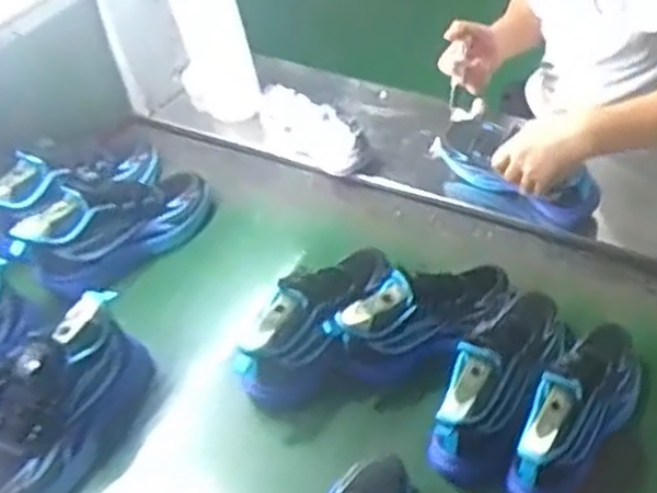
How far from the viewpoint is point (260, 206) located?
1.373 metres

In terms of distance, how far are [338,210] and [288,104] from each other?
0.205 meters

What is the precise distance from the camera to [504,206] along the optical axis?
1271 millimetres

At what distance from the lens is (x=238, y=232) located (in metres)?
1.360

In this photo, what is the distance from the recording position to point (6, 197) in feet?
4.440

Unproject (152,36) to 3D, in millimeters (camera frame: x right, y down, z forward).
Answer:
(-269, -339, 1483)

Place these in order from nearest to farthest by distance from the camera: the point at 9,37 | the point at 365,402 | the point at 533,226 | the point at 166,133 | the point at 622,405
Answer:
1. the point at 622,405
2. the point at 365,402
3. the point at 533,226
4. the point at 9,37
5. the point at 166,133

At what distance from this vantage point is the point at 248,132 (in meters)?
1.507

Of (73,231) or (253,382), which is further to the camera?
(73,231)

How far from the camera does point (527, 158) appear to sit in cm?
108.8

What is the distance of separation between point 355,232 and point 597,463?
1.889ft

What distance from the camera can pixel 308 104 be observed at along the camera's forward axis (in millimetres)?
1433

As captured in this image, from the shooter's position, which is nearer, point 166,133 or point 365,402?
point 365,402

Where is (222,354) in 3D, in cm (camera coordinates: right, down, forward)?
(-13.1, 14.5, 115.9)

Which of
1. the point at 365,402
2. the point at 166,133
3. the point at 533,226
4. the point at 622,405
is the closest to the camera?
the point at 622,405

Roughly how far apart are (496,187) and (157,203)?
0.512 m

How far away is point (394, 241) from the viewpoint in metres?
1.323

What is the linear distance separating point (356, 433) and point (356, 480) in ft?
0.424

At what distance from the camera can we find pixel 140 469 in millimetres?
1124

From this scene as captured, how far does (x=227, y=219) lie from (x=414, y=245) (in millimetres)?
303

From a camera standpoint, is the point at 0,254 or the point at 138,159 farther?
the point at 138,159

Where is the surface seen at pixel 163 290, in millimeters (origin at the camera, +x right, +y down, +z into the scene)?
(-230, 68, 1315)

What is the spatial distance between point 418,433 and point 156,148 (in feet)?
2.283
